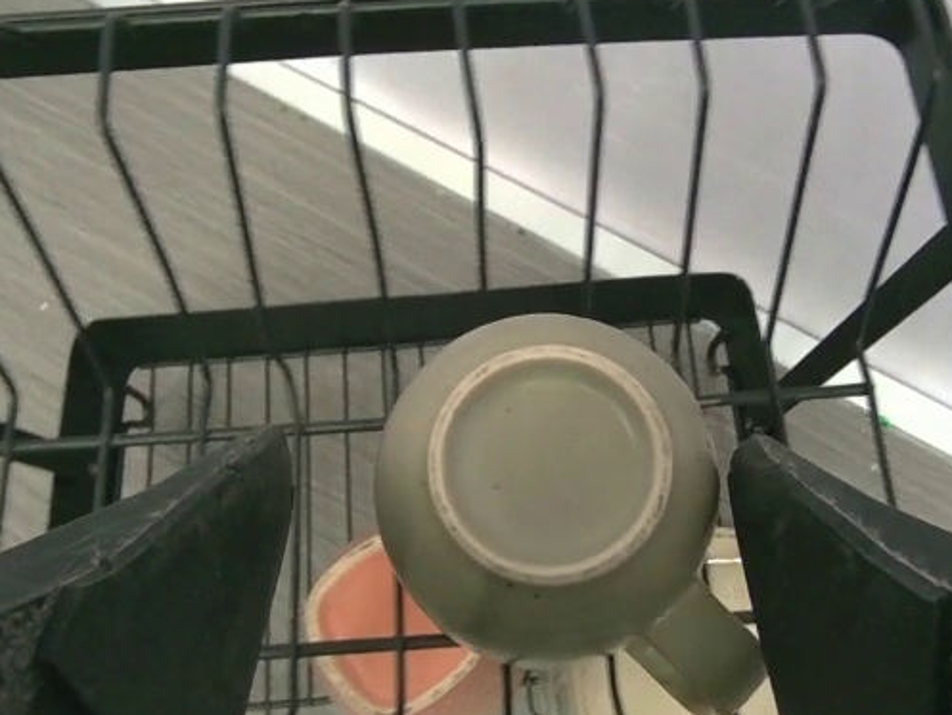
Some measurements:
Q: The handle is fixed in place; which horizontal direction should the beige-grey mug be shifted to reach it?
A: Right
Q: Toward the handle, does the beige-grey mug need to move up or down in the image?
A: Down
